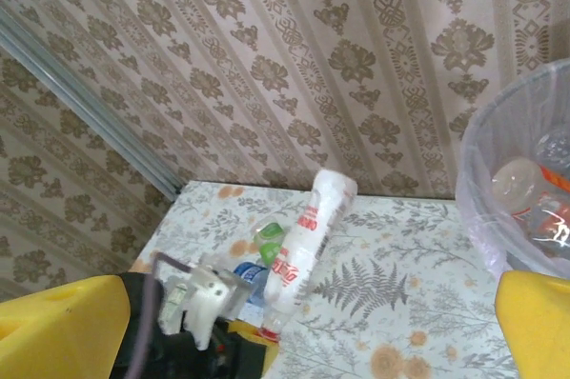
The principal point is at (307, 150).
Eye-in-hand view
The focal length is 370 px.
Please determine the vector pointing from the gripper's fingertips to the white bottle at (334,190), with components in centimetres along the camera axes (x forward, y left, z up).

(38.7, -3.3, -1.7)

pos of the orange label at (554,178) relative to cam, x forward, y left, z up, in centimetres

(35.2, -23.6, -2.7)

